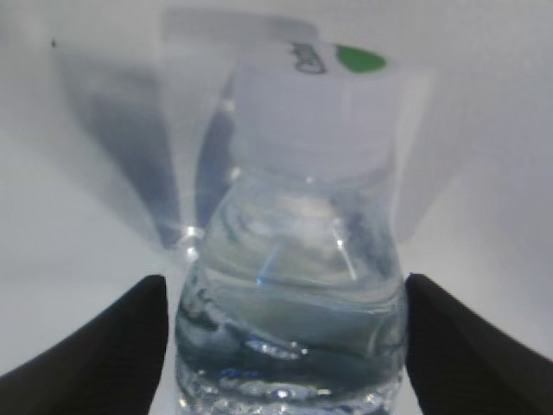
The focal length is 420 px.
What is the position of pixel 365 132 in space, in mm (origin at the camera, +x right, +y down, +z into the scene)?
(24, -16, 114)

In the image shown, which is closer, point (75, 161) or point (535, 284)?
point (75, 161)

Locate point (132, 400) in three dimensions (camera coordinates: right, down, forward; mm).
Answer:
(-32, 45, 94)

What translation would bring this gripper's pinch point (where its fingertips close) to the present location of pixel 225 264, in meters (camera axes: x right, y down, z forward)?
(-0.018, -0.010, 0.010)

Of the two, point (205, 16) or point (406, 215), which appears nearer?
point (205, 16)

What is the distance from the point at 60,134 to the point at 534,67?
123mm

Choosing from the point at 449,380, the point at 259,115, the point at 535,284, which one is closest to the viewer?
the point at 449,380

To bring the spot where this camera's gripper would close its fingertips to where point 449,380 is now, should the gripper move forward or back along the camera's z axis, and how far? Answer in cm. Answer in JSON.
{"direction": "back", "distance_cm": 2.9}

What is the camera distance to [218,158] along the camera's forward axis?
4.66 inches

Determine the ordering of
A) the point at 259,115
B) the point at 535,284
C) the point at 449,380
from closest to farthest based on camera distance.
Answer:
the point at 449,380, the point at 259,115, the point at 535,284

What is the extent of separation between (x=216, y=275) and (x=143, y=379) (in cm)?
3.9

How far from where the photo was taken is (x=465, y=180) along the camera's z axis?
12.3 centimetres

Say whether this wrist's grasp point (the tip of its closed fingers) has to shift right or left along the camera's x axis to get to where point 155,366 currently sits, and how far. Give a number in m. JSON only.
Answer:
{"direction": "left", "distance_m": 0.033}

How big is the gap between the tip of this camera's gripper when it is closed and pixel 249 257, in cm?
1.8

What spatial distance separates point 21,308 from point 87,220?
1.93 inches

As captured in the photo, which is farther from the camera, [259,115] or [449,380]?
[259,115]

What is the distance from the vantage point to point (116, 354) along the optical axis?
0.084 m

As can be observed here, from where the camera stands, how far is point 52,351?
0.262ft

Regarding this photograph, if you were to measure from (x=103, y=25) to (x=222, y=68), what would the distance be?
2.9cm

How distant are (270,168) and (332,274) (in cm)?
3.9

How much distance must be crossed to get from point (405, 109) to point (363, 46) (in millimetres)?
20

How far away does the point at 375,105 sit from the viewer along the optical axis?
11.0 centimetres

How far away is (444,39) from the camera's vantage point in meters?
0.102

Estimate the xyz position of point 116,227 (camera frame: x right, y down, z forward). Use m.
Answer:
(-0.049, 0.011, 0.131)

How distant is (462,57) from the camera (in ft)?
0.343

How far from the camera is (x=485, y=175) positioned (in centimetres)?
12.2

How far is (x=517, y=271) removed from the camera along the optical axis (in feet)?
0.464
